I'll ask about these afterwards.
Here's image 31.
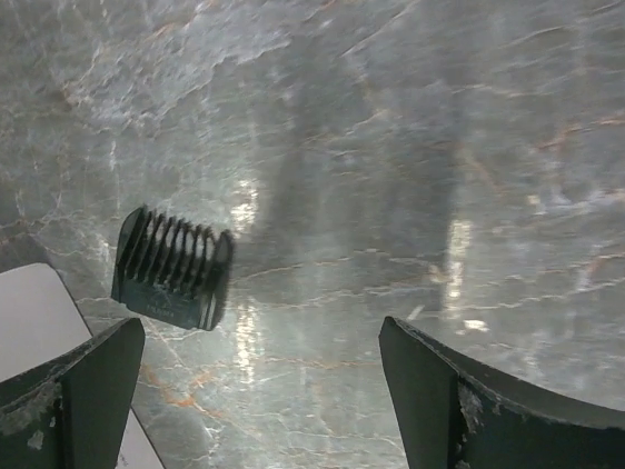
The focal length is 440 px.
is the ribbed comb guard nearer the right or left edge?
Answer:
Left.
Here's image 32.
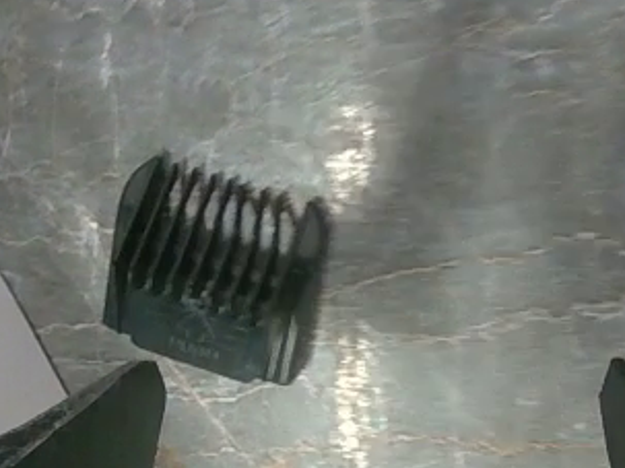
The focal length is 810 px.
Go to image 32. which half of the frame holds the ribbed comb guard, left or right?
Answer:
Left.
